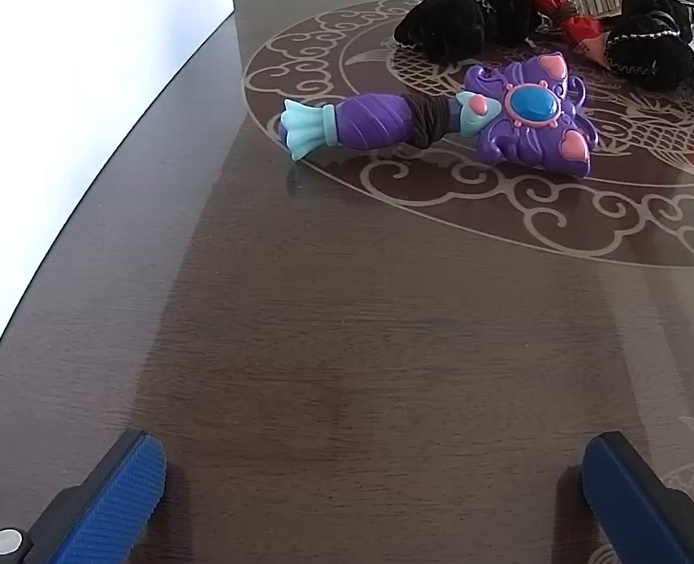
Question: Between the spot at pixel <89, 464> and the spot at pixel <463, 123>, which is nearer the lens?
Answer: spot at pixel <89, 464>

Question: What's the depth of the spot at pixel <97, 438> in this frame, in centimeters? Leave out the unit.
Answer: 12.0

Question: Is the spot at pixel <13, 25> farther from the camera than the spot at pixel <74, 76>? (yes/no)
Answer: No

